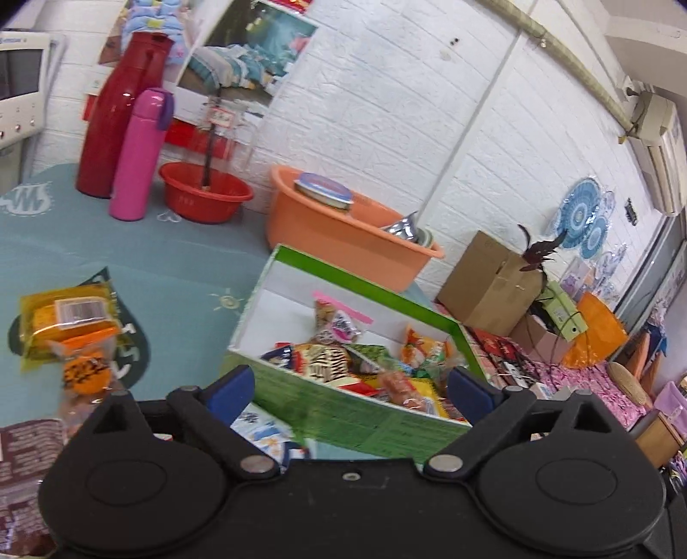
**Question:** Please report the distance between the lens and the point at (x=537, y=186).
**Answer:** Around 33.2 inches

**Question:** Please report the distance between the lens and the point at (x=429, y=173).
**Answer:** Around 28.6 inches

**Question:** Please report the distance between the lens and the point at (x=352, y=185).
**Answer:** Around 27.3 inches

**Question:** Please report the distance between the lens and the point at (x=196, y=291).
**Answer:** Around 13.4 inches

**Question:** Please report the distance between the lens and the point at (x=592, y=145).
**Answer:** Around 31.9 inches

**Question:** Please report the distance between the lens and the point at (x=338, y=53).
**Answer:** Around 19.9 inches

